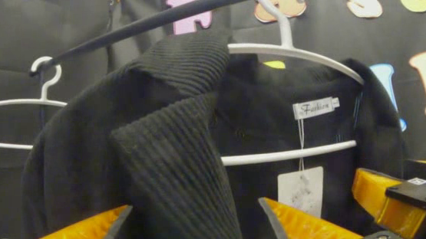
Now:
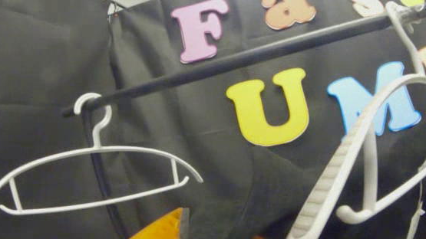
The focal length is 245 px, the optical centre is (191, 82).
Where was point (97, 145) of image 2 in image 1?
[44, 98]
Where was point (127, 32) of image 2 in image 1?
[125, 16]
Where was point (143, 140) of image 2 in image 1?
hidden
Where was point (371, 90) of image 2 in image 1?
hidden
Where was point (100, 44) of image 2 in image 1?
[99, 25]
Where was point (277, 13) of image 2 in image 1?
[267, 6]
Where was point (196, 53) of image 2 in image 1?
hidden
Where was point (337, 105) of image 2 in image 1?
hidden
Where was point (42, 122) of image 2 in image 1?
[31, 89]
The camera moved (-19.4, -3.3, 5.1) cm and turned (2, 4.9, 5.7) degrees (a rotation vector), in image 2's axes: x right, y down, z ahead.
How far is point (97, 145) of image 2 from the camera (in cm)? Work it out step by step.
Same point in image 1: (44, 98)
Lens distortion: too large to triangulate
Depth by eye ≈ 38.0 cm
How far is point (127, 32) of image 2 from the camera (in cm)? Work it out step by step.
Same point in image 1: (125, 16)
Lens distortion: too large to triangulate
Depth by eye ≈ 132.4 cm
